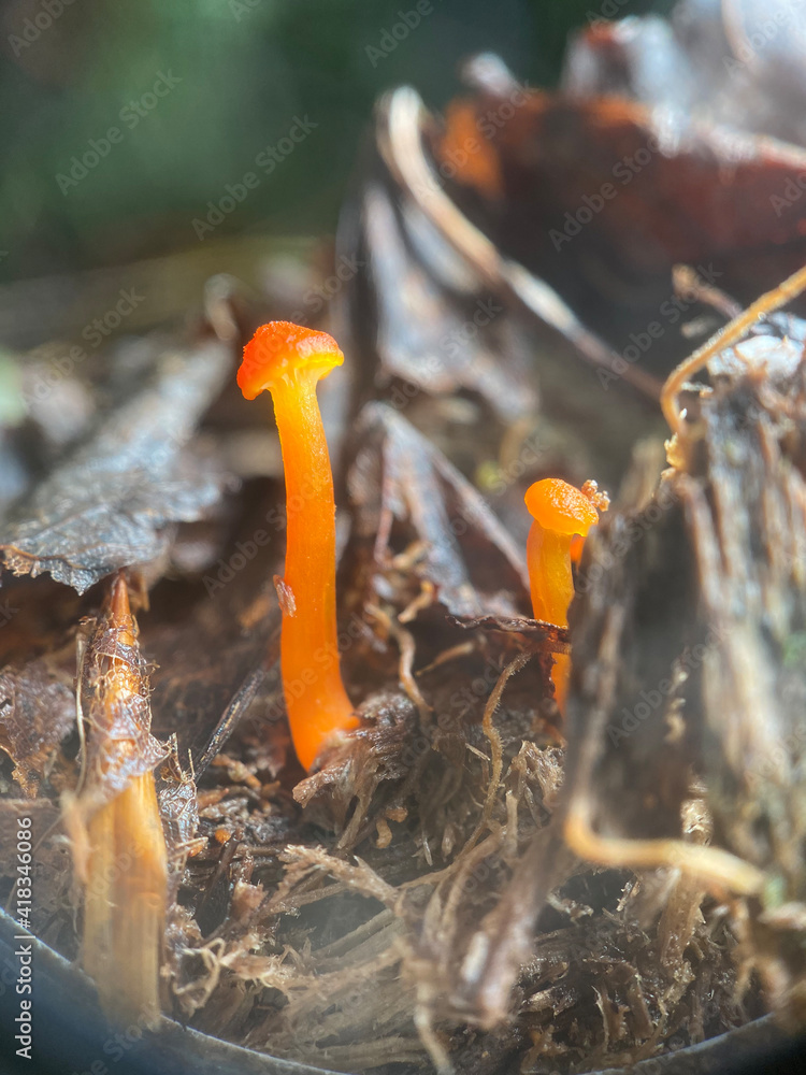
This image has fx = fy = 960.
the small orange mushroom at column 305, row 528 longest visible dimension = 2.4 centimetres
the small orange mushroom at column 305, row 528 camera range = 5.3 centimetres
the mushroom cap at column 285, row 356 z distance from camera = 4.8 centimetres
